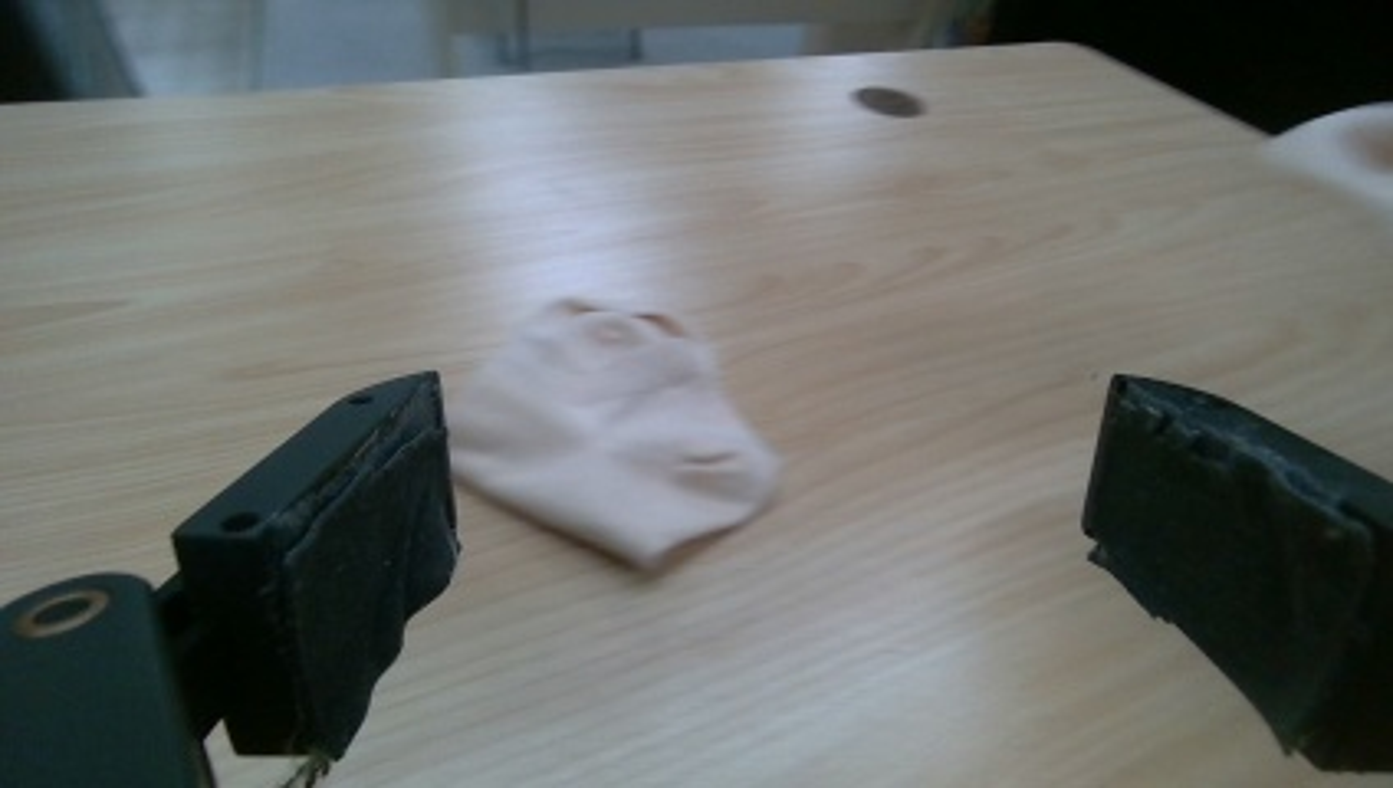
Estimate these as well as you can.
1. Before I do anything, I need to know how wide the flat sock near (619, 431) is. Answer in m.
0.108
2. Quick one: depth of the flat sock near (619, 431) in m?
0.229
